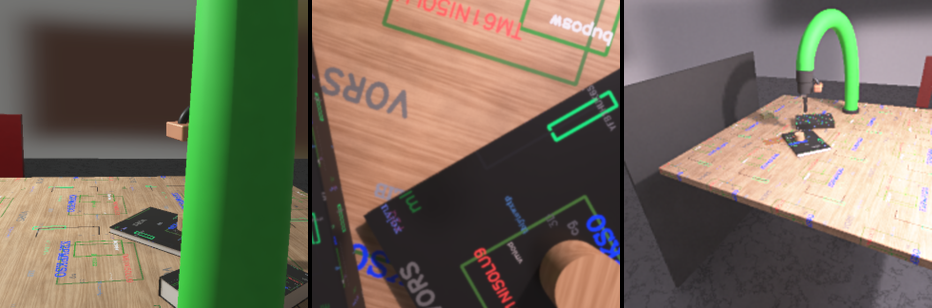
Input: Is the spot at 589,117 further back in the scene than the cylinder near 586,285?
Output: Yes.
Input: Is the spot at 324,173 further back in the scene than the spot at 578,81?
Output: No.
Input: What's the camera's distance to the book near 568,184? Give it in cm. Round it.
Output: 19
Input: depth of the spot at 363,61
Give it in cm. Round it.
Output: 20
